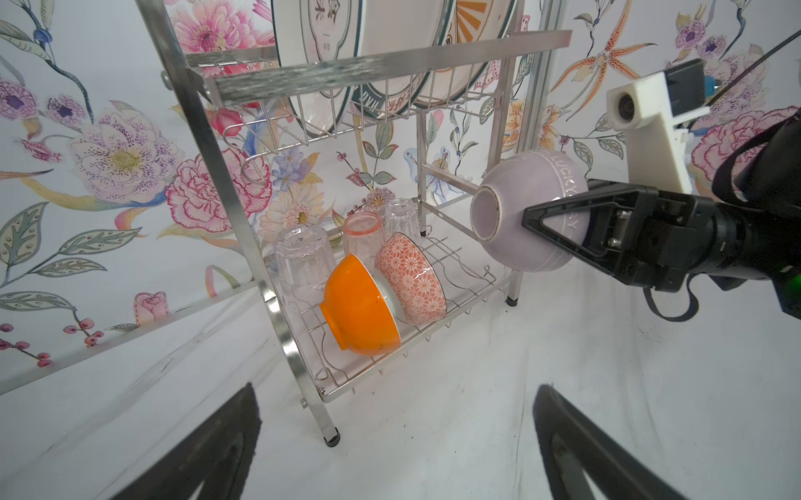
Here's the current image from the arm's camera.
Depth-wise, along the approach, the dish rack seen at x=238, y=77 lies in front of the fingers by 9 centimetres.
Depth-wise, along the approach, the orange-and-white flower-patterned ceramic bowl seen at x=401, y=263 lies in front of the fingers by 21 centimetres.
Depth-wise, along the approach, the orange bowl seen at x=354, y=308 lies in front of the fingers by 16 centimetres.
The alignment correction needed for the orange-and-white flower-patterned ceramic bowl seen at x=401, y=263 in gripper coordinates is 1 centimetre right and 7 centimetres down.
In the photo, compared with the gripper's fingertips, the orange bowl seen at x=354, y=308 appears higher.
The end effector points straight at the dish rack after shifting 7 centimetres left and 9 centimetres up.
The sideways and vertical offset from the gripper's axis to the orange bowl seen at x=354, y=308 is 4 centimetres left and 9 centimetres down.
